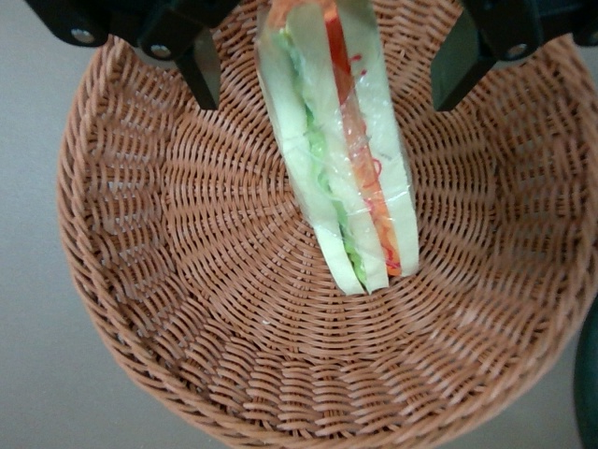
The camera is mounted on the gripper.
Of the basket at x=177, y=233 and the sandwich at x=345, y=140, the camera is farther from the basket.
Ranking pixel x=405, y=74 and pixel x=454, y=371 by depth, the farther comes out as pixel x=405, y=74.
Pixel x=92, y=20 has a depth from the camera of 9.1 centimetres.
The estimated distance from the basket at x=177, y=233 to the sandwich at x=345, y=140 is 13.3 centimetres.
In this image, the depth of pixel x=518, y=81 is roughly 21.2 centimetres.
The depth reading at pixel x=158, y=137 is 23.0 centimetres.
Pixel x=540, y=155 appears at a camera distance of 21.1 centimetres.
